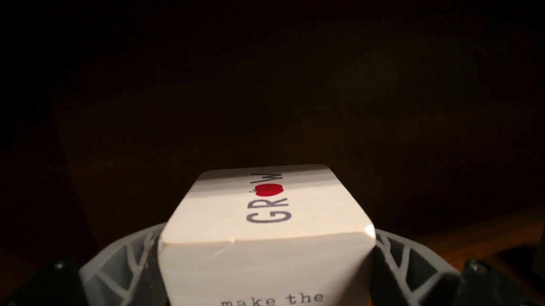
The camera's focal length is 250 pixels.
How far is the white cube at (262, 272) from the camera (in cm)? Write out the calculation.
Real size ≈ 7.3 cm
Opposite edges: (166, 291), (371, 251)
Size in pixels = √((371 - 166)² + (291 - 251)²) = 209 px
Distance = focal length · real size / size in pixels = 250 · 7.3 / 209 = 8.7 cm
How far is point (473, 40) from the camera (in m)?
0.298
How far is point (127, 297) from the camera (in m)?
0.065
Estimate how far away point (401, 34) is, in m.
0.295
